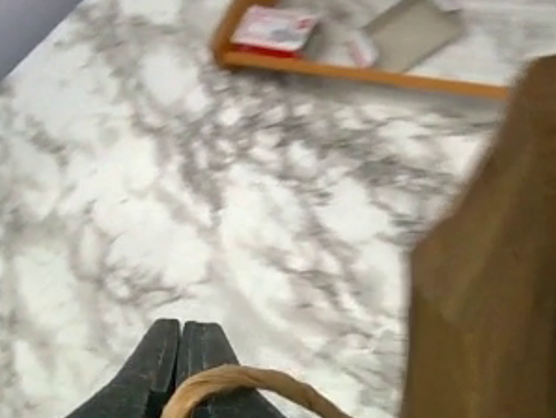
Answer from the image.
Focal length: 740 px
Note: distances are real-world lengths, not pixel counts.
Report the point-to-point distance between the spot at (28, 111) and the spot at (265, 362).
41.0 cm
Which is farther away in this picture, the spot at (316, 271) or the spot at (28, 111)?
the spot at (28, 111)
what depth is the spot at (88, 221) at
63.7 cm
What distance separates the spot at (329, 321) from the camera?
50.0 cm
